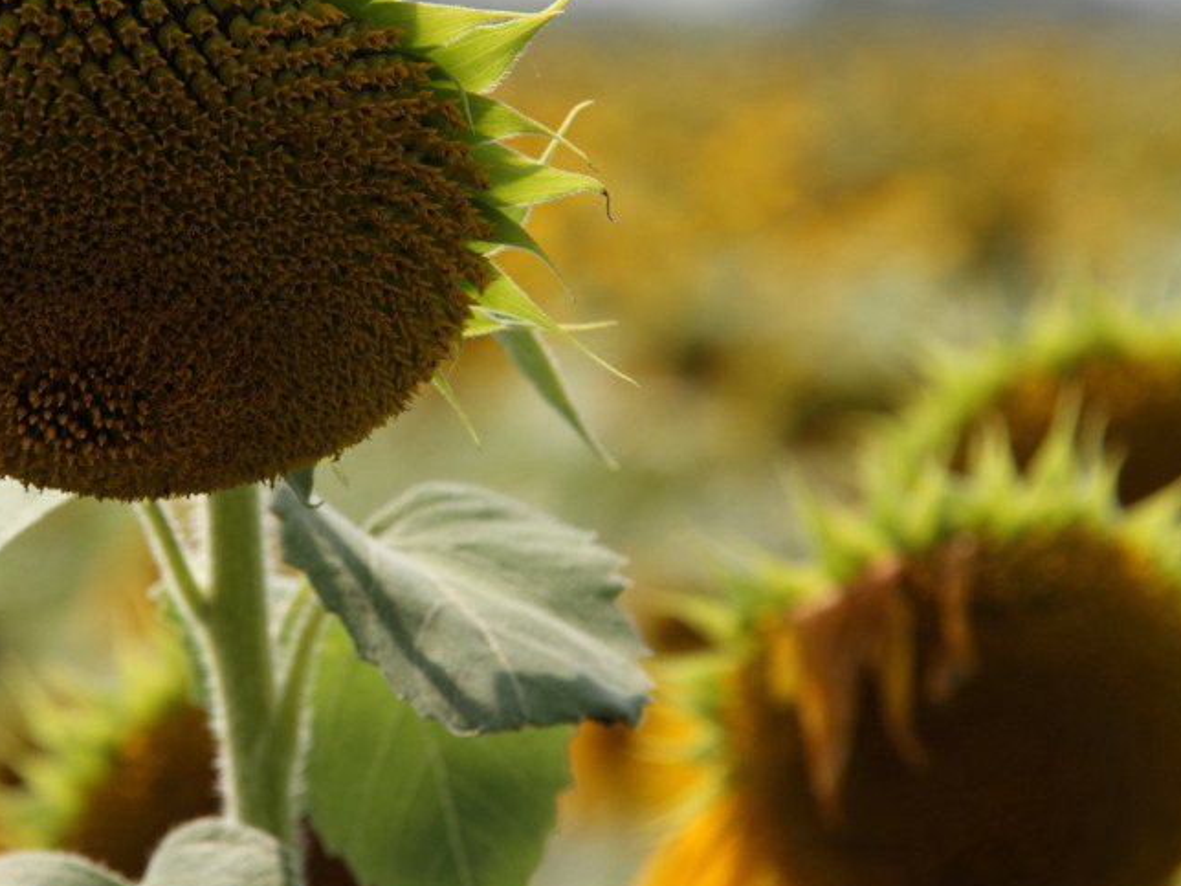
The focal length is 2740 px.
Q: What's the distance to the brown seed disc located at 112,222 from the camera position? Give it in mm.
A: Approximately 595 mm
